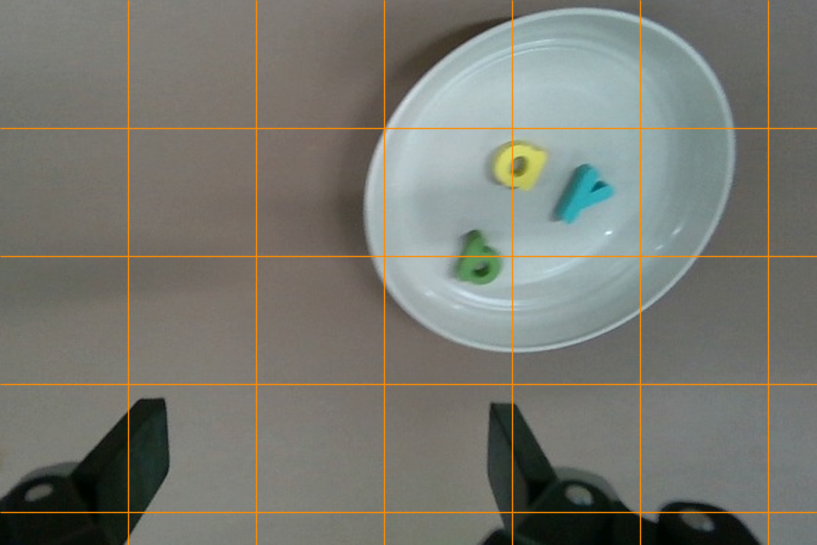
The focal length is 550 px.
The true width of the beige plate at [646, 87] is 19.8 cm.
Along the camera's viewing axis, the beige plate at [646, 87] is 28.4 cm out.
